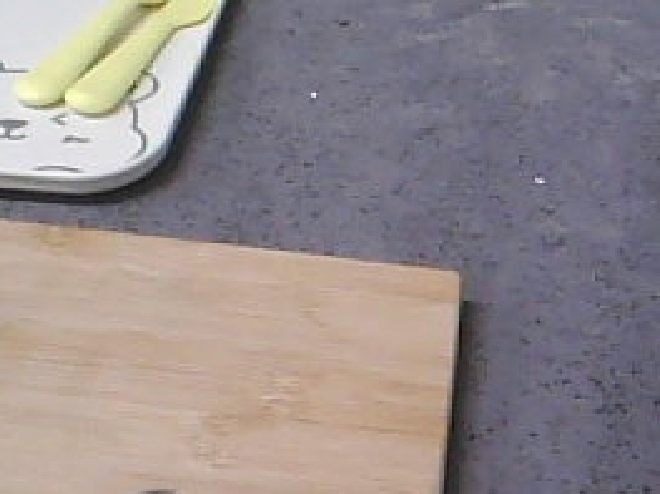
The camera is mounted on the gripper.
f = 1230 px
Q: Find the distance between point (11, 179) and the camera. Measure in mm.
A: 489 millimeters.
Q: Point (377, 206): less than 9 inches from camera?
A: Nope.
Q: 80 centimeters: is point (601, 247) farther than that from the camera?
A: Nope.
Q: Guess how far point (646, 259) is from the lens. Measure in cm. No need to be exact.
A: 47 centimeters.
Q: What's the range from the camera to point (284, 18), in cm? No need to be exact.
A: 63 centimeters.
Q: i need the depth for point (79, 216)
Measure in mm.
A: 485 millimeters.
